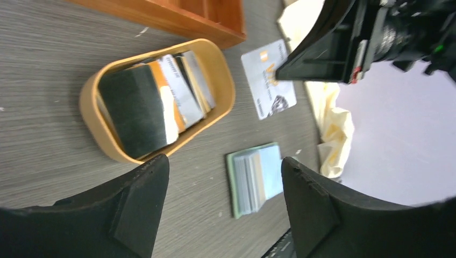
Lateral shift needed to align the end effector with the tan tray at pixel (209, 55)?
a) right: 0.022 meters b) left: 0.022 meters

b)

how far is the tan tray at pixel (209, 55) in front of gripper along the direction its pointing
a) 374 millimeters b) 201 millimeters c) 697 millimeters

b)

